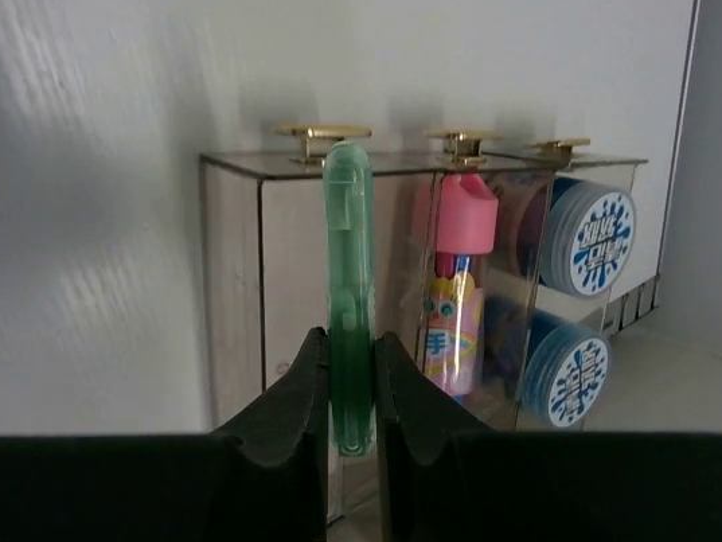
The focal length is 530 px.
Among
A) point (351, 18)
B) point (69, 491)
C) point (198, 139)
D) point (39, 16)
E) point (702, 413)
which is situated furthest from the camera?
point (702, 413)

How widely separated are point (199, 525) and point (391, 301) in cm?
26.2

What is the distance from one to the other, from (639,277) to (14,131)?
0.48 m

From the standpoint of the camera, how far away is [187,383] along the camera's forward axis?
246 mm

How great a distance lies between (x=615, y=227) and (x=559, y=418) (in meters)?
0.12

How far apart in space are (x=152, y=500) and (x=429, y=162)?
21.7 cm

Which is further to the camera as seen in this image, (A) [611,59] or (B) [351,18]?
(A) [611,59]

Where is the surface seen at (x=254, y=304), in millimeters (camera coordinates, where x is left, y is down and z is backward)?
(39, 12, -197)

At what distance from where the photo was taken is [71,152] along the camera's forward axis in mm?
192

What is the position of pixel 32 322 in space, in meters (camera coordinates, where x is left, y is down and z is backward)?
(0.125, 0.019, -0.200)

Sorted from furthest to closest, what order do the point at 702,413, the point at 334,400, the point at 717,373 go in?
the point at 717,373 > the point at 702,413 > the point at 334,400

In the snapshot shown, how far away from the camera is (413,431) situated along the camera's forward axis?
0.267ft

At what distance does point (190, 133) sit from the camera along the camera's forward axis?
0.21 meters

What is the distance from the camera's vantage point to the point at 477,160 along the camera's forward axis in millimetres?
257

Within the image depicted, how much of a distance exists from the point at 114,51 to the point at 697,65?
498 mm

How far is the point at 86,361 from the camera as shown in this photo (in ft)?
0.71

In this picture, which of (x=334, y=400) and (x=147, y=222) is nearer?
(x=334, y=400)

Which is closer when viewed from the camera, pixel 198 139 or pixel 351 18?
pixel 198 139

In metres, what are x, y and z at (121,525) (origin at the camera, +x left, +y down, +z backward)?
(0.014, 0.015, -0.031)

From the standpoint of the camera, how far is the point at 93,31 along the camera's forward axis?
185 millimetres

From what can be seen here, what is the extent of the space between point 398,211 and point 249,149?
8.7 centimetres

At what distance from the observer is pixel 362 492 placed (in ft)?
1.12

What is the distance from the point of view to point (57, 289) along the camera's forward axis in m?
0.20
